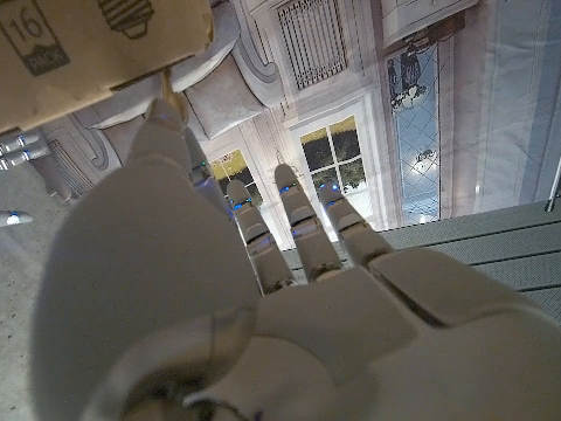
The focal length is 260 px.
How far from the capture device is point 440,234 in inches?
81.12

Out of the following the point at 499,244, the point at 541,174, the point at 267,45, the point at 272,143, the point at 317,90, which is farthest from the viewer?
the point at 499,244

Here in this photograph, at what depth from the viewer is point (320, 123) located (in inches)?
31.93

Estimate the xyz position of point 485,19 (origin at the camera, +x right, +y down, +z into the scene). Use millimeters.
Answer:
(497, -432, 727)

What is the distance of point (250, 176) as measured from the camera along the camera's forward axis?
0.904m

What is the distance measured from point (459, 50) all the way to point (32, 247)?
1.418 metres

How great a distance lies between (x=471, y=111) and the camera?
847 millimetres

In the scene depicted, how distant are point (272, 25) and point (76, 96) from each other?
2.271ft

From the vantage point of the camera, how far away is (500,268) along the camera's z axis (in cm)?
186.6

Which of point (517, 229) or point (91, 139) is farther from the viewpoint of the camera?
point (517, 229)

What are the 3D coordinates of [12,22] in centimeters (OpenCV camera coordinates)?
(-10.1, -6.5, 8.8)

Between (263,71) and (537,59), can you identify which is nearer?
(263,71)

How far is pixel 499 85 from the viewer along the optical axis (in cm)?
81.7

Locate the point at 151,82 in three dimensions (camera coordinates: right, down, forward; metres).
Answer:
(-0.382, -0.346, 0.732)

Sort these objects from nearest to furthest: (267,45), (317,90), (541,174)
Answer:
(267,45) → (317,90) → (541,174)

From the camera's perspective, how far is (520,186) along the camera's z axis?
1.012m

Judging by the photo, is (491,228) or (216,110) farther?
(491,228)

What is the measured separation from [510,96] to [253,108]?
728 mm

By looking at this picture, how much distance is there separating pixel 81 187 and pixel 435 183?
1257 millimetres

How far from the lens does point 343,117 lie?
808 millimetres

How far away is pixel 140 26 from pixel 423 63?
84.2cm

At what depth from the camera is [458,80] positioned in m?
0.796

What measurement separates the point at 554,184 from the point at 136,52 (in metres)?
1.340
